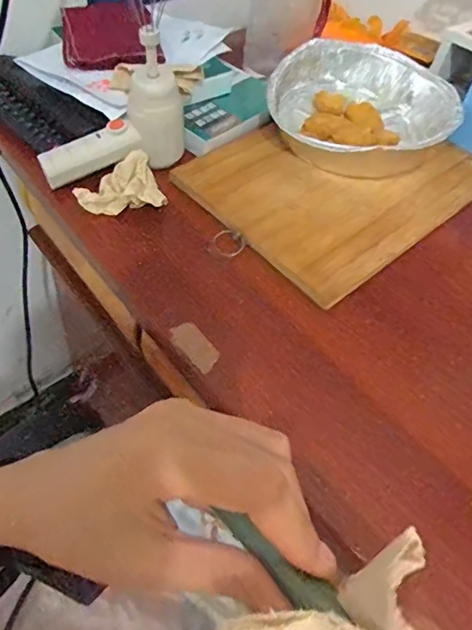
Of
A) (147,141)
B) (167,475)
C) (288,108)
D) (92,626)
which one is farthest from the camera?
(288,108)

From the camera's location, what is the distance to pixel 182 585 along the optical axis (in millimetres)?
197

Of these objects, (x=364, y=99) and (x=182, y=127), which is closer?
(x=182, y=127)

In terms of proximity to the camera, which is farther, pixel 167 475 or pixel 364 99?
pixel 364 99

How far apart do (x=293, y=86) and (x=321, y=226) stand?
0.689ft

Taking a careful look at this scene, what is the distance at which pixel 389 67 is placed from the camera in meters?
0.59

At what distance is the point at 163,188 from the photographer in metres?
0.49

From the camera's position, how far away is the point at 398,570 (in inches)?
6.95

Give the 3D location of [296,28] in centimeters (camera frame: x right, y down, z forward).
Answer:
(7.2, -34.3, 59.9)

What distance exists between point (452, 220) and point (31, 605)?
50.3cm

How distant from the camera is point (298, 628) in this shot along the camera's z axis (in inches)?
6.39

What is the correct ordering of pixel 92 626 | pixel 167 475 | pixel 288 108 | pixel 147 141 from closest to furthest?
1. pixel 167 475
2. pixel 92 626
3. pixel 147 141
4. pixel 288 108

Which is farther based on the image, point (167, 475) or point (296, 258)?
point (296, 258)

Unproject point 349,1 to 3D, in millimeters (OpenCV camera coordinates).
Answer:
(155, -430, 687)

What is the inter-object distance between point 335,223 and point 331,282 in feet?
0.22

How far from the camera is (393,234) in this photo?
0.48m

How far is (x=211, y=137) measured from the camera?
53.0 centimetres

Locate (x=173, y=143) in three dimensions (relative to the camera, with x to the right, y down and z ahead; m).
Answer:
(-0.061, -0.170, 0.498)

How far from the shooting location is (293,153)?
0.53 meters

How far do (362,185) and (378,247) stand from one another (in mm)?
79

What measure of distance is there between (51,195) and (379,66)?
1.393 ft

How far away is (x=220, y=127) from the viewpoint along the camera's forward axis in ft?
1.77

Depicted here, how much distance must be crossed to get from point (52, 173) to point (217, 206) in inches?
6.16
